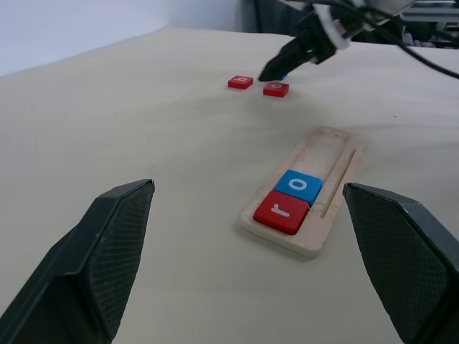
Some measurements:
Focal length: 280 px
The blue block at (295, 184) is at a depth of 21.2 cm.
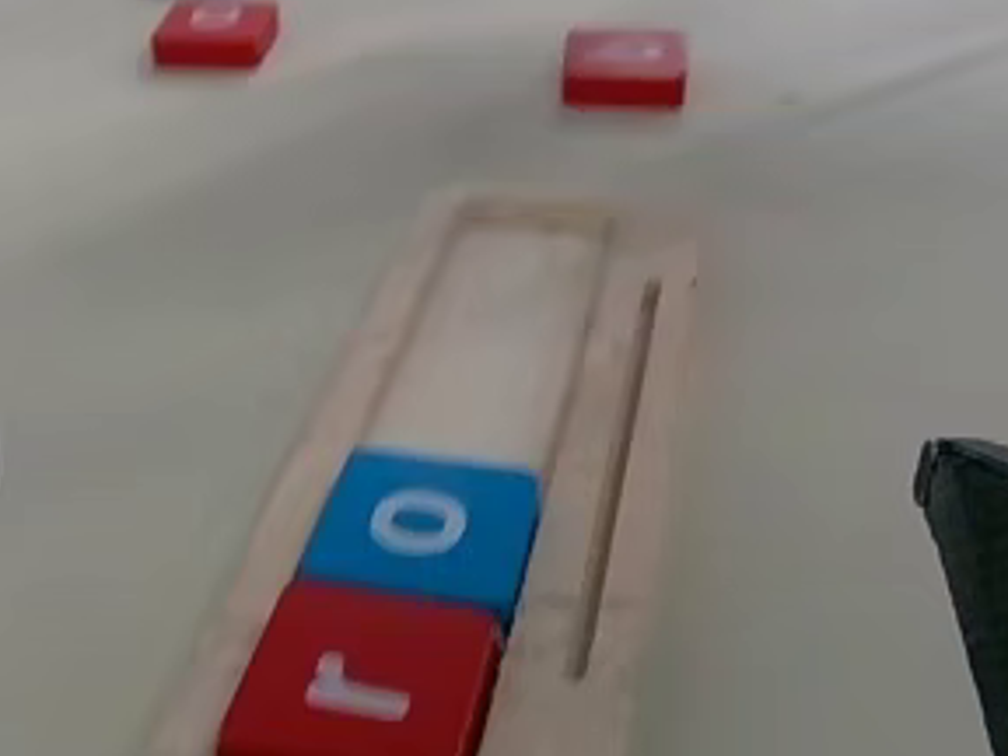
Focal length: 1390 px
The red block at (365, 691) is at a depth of 17.1 cm.
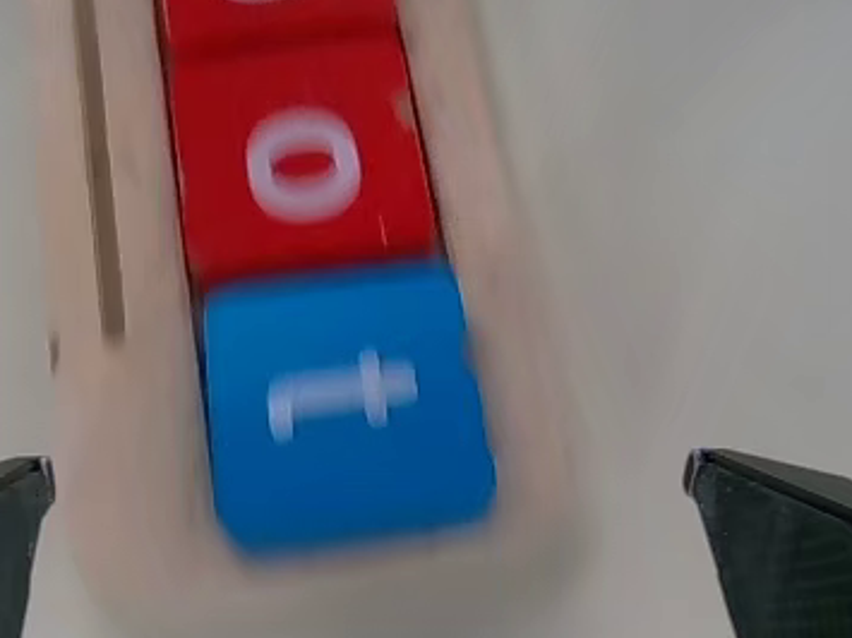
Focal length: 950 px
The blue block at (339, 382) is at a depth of 10.9 cm.
